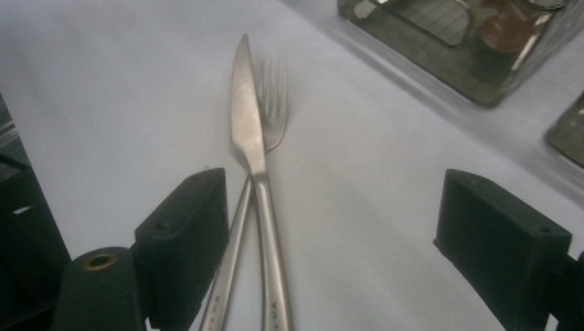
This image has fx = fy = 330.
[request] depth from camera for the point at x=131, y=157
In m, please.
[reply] 0.236
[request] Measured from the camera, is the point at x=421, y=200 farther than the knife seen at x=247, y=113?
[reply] no
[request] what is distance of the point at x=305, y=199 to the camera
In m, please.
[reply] 0.203
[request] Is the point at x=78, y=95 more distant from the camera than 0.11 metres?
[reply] yes
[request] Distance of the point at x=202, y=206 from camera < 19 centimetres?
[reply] yes
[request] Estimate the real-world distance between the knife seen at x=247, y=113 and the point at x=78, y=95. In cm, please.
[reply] 15.3
